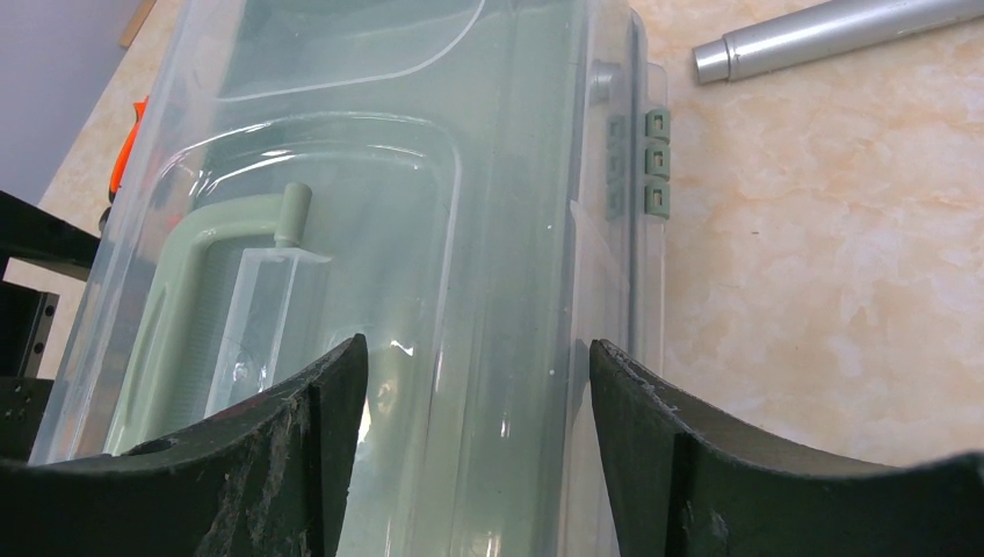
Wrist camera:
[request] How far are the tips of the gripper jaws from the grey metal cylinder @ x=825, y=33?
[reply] roughly 33.5 cm
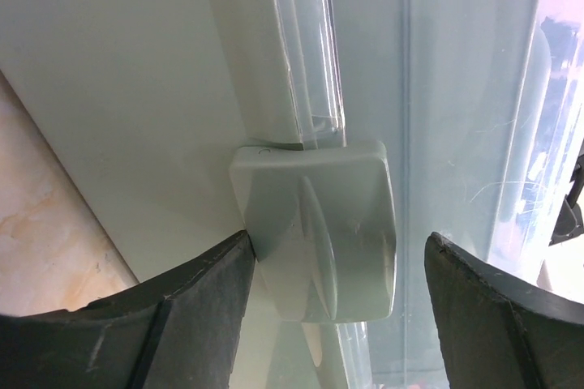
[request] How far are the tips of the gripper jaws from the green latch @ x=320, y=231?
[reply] roughly 2.0 cm
